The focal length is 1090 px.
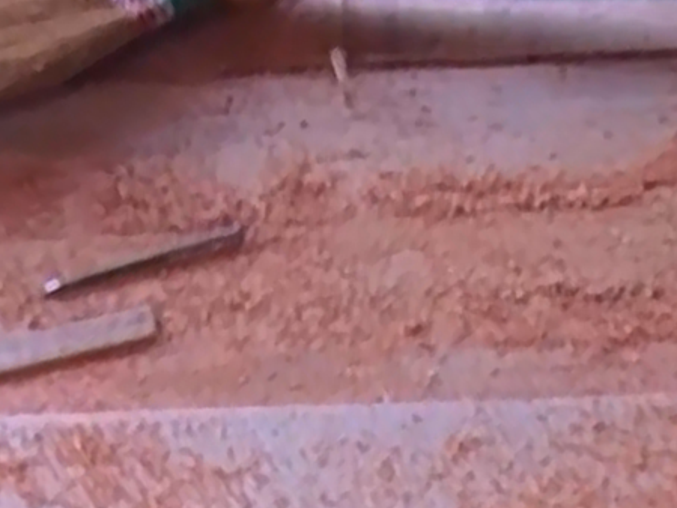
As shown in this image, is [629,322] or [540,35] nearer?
[629,322]

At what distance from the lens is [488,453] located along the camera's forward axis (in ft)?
1.510

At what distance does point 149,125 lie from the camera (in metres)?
0.593

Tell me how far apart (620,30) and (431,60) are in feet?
0.360

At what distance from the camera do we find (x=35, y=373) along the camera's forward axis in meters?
0.509

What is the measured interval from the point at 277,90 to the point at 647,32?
0.705ft

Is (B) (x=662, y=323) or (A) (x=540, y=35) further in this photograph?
(A) (x=540, y=35)

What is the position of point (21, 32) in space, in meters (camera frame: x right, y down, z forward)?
(-0.174, -0.122, 0.590)

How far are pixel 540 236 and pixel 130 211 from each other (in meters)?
0.209

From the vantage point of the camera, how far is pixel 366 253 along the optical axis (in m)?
0.543

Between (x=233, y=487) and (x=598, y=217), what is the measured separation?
0.230 metres

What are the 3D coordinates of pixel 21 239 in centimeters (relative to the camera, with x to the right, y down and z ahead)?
(-16.2, -0.7, 55.4)

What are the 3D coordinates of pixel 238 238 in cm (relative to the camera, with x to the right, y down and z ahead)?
(-5.0, -0.8, 55.0)

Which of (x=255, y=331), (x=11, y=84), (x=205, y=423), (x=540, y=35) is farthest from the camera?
(x=540, y=35)

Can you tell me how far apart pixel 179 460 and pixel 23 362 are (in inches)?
4.00

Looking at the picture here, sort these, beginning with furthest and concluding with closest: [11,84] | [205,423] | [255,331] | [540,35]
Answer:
[540,35], [11,84], [255,331], [205,423]

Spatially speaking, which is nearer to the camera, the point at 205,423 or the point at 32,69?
the point at 205,423

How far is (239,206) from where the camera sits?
1.839 feet

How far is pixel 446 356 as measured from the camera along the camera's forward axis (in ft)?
1.670

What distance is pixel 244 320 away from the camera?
521 mm

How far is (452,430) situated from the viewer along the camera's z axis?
0.466m

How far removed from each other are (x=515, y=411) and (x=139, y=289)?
0.620 feet

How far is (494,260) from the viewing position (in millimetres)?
541
